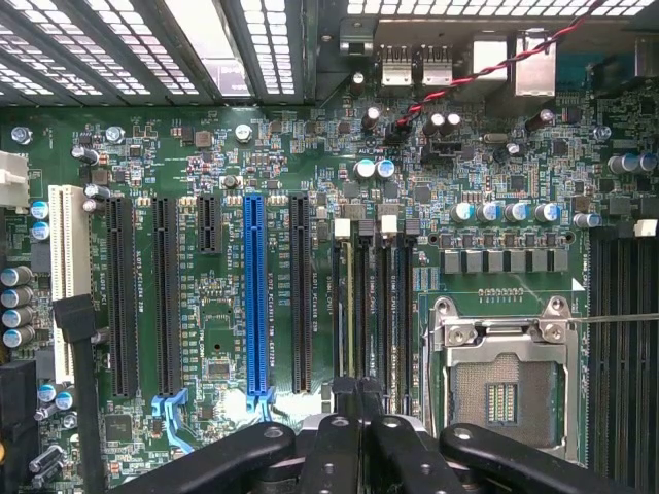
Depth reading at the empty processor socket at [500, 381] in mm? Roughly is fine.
193mm
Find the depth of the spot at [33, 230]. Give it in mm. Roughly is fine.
177mm
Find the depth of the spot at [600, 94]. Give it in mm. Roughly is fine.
191mm
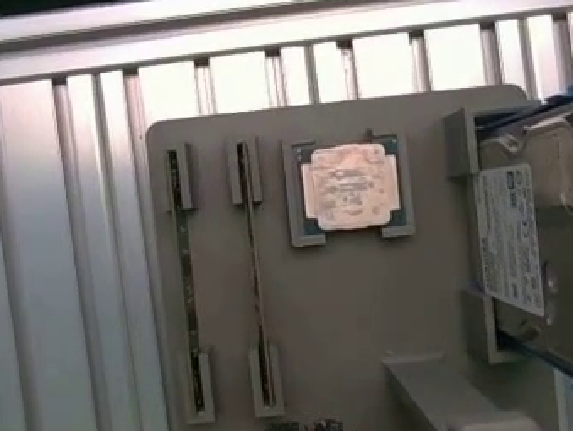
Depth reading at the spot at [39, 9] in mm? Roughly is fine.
1216mm
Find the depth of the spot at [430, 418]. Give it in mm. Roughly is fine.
270mm
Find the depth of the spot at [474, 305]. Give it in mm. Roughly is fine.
345mm
